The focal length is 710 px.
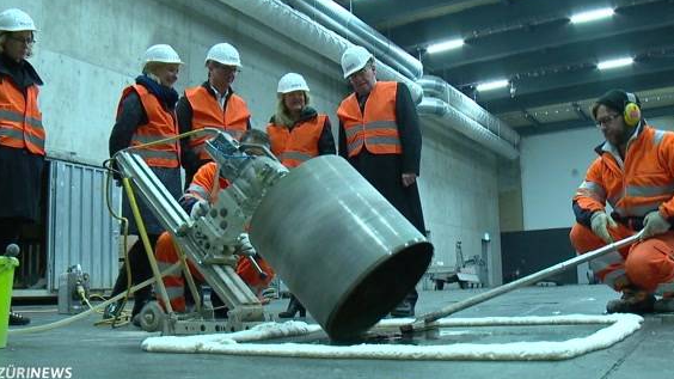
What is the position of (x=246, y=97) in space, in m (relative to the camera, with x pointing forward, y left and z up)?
(8.38, 1.07, 1.09)

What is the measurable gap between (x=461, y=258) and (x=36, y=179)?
1124 centimetres

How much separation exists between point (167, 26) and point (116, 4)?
0.73 m

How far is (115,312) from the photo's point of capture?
3.21m

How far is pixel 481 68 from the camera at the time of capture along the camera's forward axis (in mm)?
12476

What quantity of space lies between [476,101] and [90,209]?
9597mm

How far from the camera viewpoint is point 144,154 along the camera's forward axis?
3.11 metres

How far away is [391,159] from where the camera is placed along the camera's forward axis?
336 centimetres

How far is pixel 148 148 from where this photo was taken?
3.08 meters

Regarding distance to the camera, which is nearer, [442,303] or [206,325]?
[206,325]

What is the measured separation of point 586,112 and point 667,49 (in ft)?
13.2

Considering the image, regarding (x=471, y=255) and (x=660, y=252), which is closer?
(x=660, y=252)

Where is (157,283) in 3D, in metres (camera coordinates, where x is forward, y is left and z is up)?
(2.44, 0.62, -0.32)

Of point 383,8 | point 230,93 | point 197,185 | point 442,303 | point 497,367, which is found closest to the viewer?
point 497,367

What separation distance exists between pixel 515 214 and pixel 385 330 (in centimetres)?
1530

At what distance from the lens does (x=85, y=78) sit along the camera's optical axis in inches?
246

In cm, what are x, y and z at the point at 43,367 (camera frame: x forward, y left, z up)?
(150, 62, -38)

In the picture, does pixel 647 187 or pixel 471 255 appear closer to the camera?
pixel 647 187

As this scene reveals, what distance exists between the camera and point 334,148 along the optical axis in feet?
11.6

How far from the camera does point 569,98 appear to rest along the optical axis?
13.7 meters

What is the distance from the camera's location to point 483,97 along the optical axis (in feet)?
46.1

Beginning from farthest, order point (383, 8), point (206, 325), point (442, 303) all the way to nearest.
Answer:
point (383, 8)
point (442, 303)
point (206, 325)

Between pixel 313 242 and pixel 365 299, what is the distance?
35 cm
